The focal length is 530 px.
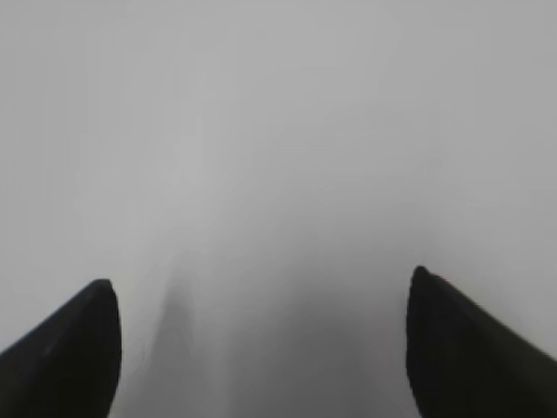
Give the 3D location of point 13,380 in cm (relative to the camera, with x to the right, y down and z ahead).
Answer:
(-3.9, 2.5, 7.8)

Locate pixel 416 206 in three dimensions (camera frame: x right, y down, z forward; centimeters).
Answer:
(4.8, -0.1, 18.6)

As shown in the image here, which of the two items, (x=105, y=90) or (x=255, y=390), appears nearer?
(x=255, y=390)

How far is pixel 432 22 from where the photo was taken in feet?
0.80

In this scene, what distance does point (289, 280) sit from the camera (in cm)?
17.2

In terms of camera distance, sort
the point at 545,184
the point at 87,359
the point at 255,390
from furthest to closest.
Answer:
the point at 545,184, the point at 255,390, the point at 87,359

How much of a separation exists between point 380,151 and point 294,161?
0.03 metres

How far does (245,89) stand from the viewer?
22.3cm

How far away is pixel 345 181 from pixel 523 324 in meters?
0.07

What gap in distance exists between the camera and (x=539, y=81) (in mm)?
219

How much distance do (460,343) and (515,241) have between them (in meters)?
0.09

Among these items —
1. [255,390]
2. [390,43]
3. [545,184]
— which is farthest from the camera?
[390,43]

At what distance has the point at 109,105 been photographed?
0.22m

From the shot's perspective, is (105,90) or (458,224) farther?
(105,90)

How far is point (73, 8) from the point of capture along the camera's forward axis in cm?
26.2

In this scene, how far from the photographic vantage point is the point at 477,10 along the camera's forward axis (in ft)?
0.81

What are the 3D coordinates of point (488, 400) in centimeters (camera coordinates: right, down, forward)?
(3.3, 3.0, 8.6)

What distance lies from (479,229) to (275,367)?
0.08 metres

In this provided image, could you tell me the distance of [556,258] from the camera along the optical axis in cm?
17.3

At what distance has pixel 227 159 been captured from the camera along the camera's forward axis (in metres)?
0.20

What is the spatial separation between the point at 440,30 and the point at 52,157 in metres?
0.17

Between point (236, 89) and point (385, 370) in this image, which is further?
point (236, 89)

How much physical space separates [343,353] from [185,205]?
0.07 metres
